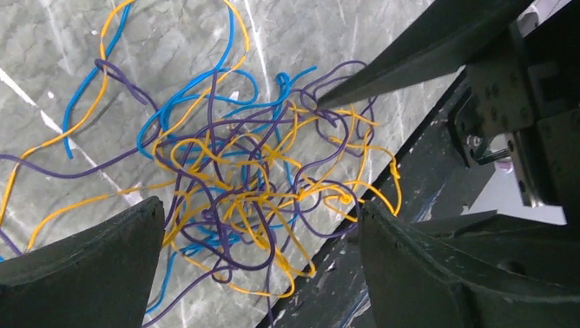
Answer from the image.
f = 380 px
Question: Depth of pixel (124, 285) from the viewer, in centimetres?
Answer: That's 10.7 centimetres.

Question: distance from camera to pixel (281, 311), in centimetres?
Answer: Maybe 27.3 centimetres.

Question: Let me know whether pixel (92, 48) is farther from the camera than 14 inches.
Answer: Nope

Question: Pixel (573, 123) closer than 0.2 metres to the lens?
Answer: Yep

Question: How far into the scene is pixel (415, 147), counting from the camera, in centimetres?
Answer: Pixel (415, 147) sits about 34.2 centimetres away.

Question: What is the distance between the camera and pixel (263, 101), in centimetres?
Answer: Approximately 23.9 centimetres.

